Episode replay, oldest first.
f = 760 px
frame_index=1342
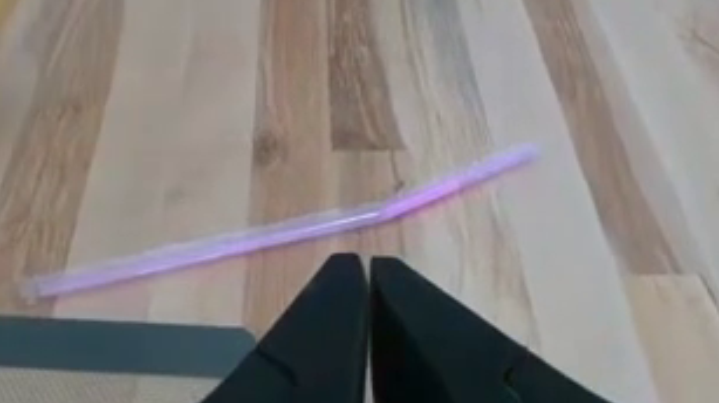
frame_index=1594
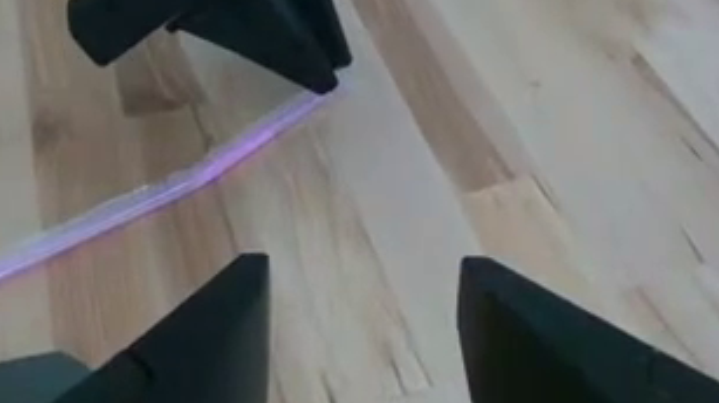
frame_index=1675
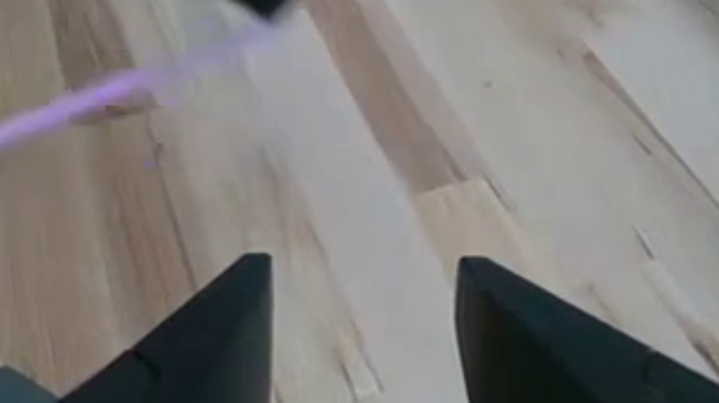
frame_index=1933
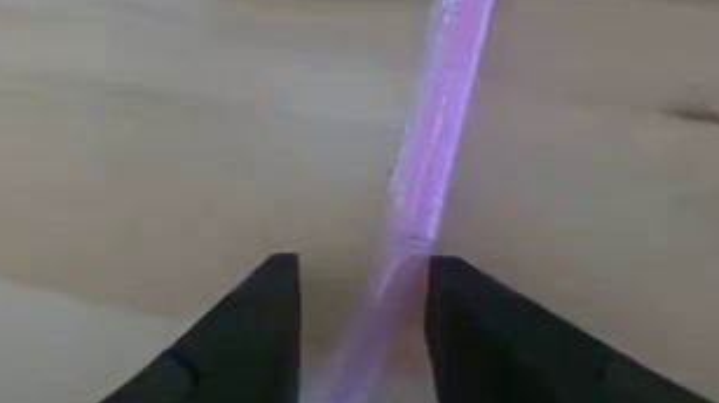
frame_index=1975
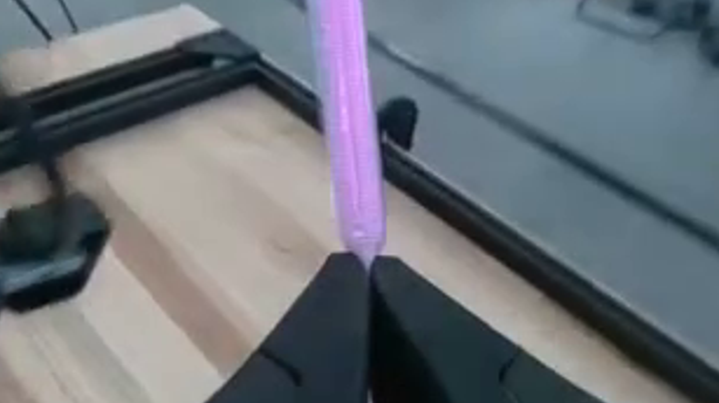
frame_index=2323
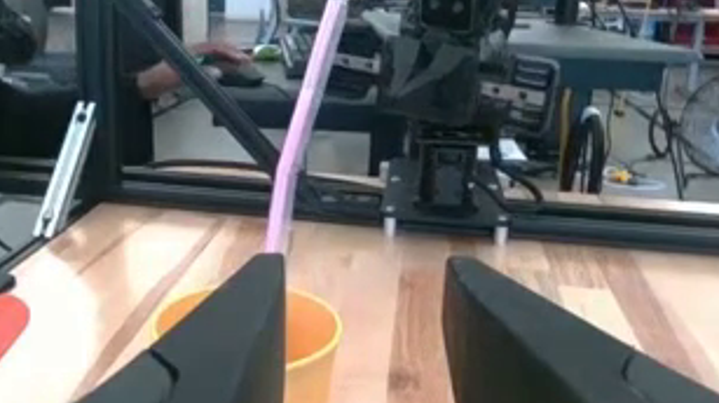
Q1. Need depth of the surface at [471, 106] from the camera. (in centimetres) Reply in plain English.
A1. About 58.1 centimeters.

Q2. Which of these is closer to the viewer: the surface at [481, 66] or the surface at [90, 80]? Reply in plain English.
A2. the surface at [481, 66]

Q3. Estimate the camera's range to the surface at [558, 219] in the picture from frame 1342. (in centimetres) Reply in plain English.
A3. 38.3 centimeters, roughly.

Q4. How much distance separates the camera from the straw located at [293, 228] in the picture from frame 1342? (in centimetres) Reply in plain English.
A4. I'd say 37.2 centimeters.

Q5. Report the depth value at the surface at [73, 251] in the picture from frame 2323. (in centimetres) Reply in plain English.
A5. Close to 64.6 centimeters.

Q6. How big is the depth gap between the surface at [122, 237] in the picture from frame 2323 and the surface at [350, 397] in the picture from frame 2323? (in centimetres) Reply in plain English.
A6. The surface at [122, 237] in the picture from frame 2323 is farther by 21.5 centimeters.

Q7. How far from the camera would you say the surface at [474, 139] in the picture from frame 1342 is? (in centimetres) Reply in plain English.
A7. The depth is 41.8 centimeters.

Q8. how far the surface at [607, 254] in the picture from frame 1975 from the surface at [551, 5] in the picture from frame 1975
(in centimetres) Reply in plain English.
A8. I get 147.5 centimeters.

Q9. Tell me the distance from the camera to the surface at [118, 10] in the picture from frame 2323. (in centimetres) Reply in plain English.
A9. About 74.6 centimeters from the camera.

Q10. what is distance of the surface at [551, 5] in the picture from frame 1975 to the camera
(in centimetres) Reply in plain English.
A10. 315.5 centimeters from the camera.

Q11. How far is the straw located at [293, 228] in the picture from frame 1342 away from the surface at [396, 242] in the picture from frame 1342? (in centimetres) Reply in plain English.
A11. Best guess: 5.0 centimeters.

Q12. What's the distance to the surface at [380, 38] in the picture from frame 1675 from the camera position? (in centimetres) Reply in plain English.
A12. 39.0 centimeters.

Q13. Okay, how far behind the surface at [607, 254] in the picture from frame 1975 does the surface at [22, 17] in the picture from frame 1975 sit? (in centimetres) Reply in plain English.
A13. It's 42.4 centimeters farther away.

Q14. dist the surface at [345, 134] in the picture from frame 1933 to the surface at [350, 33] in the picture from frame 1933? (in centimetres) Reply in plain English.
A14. Straight line: 1.2 centimeters.

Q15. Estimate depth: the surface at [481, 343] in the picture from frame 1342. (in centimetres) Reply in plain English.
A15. Around 8.0 centimeters.

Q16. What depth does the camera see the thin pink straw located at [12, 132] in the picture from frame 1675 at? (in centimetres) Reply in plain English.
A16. It's 33.2 centimeters away.

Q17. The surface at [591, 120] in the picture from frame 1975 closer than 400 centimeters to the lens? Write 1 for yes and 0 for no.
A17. 1

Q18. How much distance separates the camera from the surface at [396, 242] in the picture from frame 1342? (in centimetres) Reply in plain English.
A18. It's 36.9 centimeters away.

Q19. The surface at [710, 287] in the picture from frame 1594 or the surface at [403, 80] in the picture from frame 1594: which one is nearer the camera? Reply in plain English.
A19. The surface at [710, 287] in the picture from frame 1594, by the look of it.

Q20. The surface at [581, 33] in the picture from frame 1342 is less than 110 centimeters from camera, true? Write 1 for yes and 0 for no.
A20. 1

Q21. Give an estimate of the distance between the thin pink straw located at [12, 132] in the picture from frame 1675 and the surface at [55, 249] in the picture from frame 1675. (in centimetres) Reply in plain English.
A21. Estimated: 6.9 centimeters.

